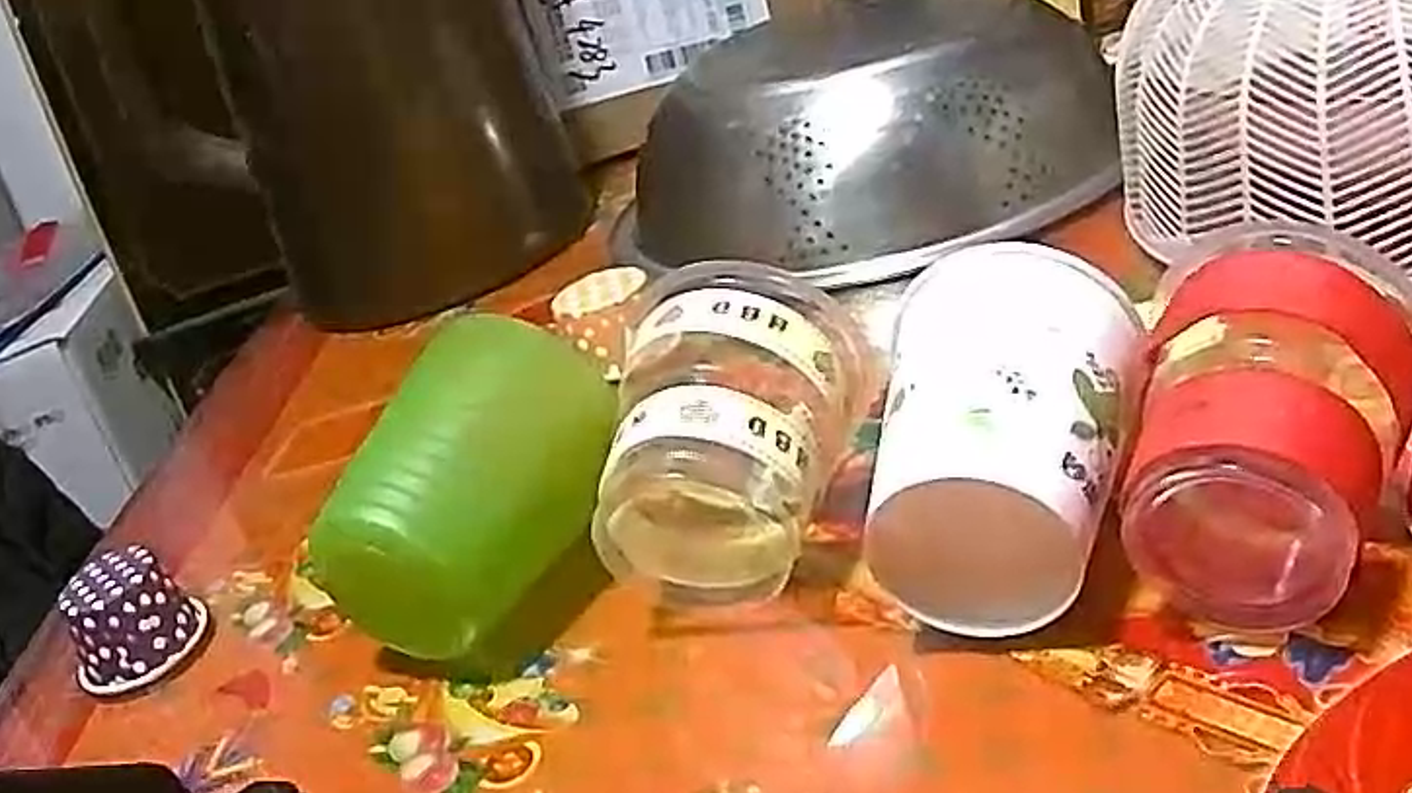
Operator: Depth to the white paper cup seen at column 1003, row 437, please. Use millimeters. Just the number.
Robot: 307
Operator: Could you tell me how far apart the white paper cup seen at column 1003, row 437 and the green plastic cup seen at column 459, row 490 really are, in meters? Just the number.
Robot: 0.142
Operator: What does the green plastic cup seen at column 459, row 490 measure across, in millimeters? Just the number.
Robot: 62
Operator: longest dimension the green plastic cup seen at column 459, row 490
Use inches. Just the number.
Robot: 3.7
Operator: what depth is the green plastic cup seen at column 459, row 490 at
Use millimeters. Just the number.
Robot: 364
